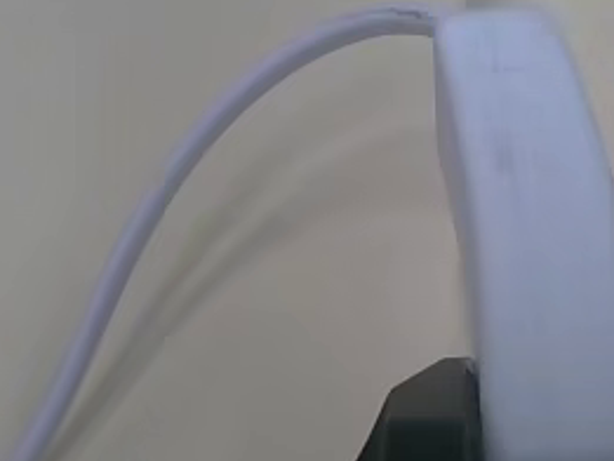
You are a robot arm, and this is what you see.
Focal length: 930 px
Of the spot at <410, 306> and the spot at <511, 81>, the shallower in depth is the spot at <511, 81>.
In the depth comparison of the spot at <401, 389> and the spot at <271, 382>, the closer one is the spot at <401, 389>.
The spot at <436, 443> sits 7.4 cm from the camera.
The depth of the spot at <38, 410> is 15.8 cm.
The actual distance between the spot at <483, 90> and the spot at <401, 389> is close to 3.0 cm.
